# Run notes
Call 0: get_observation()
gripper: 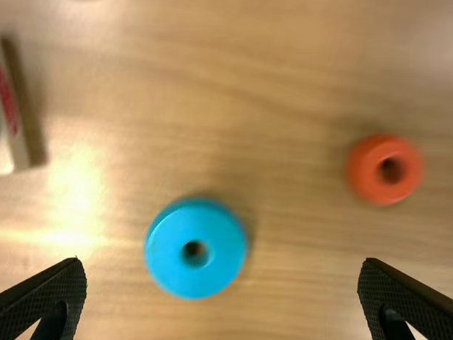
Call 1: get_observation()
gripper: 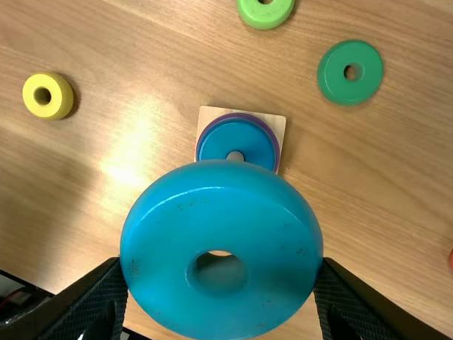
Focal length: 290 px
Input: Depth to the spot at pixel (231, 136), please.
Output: about 237 mm
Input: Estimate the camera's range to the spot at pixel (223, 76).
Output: about 285 mm
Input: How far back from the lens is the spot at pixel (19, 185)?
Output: about 324 mm
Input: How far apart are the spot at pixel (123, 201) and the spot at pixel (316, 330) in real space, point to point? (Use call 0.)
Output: about 161 mm
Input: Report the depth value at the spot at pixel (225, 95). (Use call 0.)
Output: about 178 mm
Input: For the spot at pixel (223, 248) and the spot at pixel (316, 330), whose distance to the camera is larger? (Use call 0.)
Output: the spot at pixel (316, 330)
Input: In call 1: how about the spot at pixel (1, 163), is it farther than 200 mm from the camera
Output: yes
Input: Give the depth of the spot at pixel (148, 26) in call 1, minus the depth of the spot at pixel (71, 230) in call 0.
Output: 98 mm
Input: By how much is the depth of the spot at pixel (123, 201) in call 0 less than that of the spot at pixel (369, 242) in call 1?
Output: 125 mm
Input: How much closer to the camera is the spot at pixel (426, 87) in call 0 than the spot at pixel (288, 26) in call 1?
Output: 87 mm
